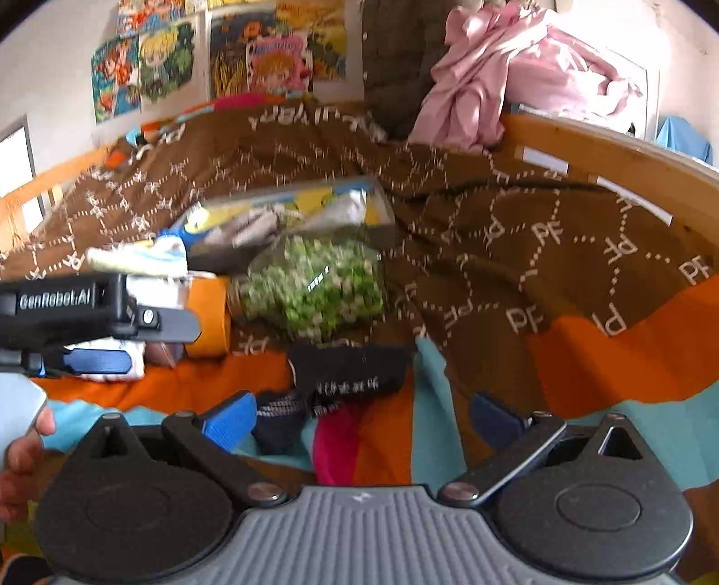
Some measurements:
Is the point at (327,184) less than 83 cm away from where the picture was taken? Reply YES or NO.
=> YES
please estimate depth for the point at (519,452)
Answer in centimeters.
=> 6.5
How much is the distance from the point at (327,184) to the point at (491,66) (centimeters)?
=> 39.9
